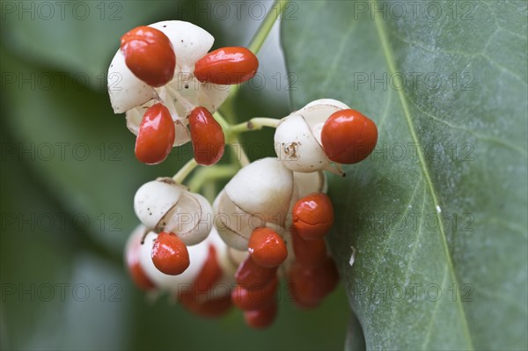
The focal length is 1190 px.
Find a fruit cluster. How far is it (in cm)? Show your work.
Position in the image: (253, 195)
Endpoints: (158, 24), (301, 306)
Size in the image = sqrt((301 - 158)^2 + (306 - 24)^2) = 316 px
Actual size ≈ 2.9 cm
Depth = focal length * actual size / size in the image = 1190 * 2.9 / 316 = 10.9 cm
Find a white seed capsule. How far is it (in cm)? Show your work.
Position in the image: (173, 90)
Endpoints: (115, 113), (214, 40)
Size in the image = sqrt((214 - 115)^2 + (113 - 40)^2) = 123 px
Actual size ≈ 1.1 cm
Depth = focal length * actual size / size in the image = 1190 * 1.1 / 123 = 10.6 cm
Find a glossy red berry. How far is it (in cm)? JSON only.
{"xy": [227, 66], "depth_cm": 10.4}
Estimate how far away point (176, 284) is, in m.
0.135
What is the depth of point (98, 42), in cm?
14.2
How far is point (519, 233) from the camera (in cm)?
9.4
